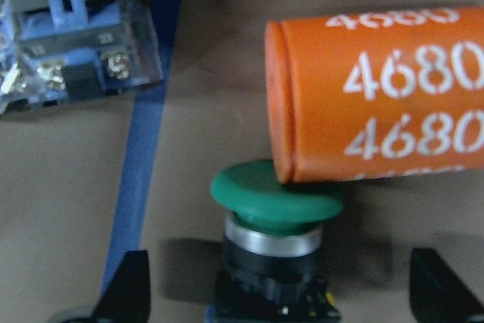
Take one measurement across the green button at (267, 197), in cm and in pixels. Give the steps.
True span ~ 3.4 cm
Opposite edges: (215, 178), (328, 219)
Apparent span = sqrt((328 - 215)**2 + (219 - 178)**2) = 120 px
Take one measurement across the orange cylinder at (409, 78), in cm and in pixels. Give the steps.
True span ~ 4.2 cm
Opposite edges: (405, 10), (417, 174)
Apparent span = sqrt((417 - 405)**2 + (174 - 10)**2) = 164 px
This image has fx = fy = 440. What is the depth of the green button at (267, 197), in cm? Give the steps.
Depth = focal length * true span / apparent span = 440 * 3.4 / 120 = 12.5 cm
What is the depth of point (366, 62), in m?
0.103
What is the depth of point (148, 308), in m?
0.144
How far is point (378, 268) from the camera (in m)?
0.152
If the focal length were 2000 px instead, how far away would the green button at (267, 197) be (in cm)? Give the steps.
Depth = focal length * true span / apparent span = 2000 * 3.4 / 120 = 56.7 cm
